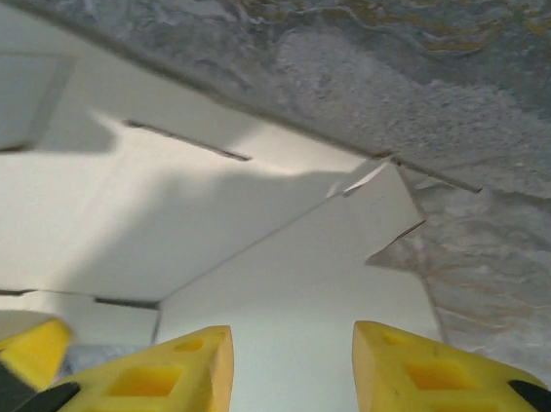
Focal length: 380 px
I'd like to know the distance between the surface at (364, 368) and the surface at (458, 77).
About 16.1 cm.
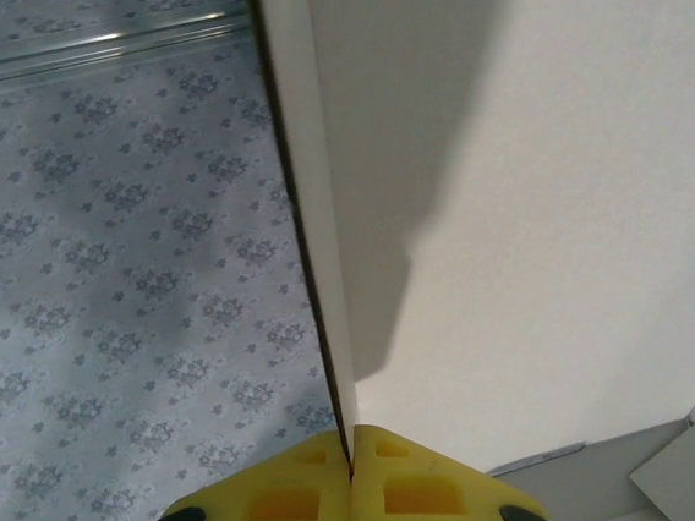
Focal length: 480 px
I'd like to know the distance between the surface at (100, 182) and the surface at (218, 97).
About 18.6 cm.
